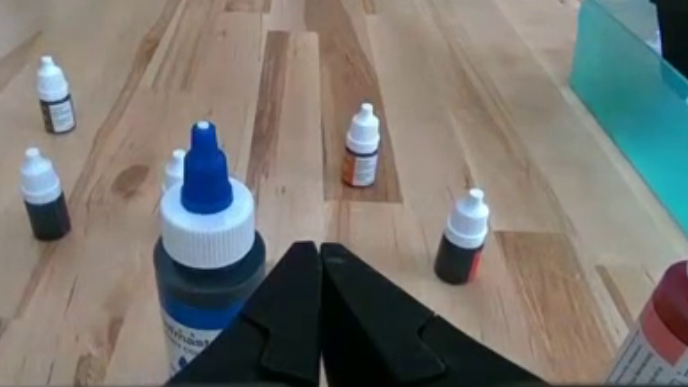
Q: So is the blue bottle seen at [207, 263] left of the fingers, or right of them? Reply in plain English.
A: To line up with the blue bottle seen at [207, 263], the gripper must shift left.
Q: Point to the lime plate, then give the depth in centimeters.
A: I don't see a lime plate.
